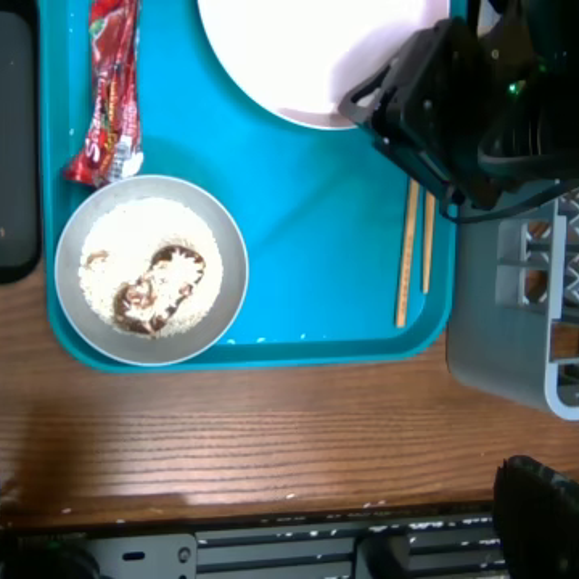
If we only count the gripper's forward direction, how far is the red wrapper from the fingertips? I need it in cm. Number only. 25.5
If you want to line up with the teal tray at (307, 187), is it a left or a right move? right
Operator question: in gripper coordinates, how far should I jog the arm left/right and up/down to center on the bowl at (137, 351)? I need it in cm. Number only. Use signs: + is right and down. (-7.1, 11.2)
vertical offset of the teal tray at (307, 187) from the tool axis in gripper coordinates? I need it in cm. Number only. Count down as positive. 3.0
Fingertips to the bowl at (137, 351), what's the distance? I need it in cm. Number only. 25.5
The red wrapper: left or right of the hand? left
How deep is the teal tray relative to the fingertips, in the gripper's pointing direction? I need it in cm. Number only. 31.5
